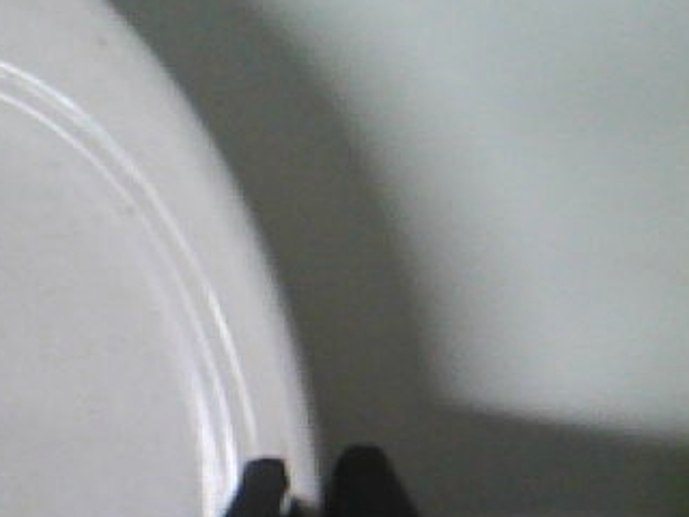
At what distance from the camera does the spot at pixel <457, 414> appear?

That's 12.4 cm.

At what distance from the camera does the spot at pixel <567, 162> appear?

That's 12.6 cm.

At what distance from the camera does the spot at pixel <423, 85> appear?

That's 13.7 cm.

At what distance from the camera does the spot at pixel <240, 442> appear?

That's 13.4 cm.

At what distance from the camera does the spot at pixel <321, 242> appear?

That's 13.8 cm.

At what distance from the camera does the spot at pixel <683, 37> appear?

That's 12.3 cm.

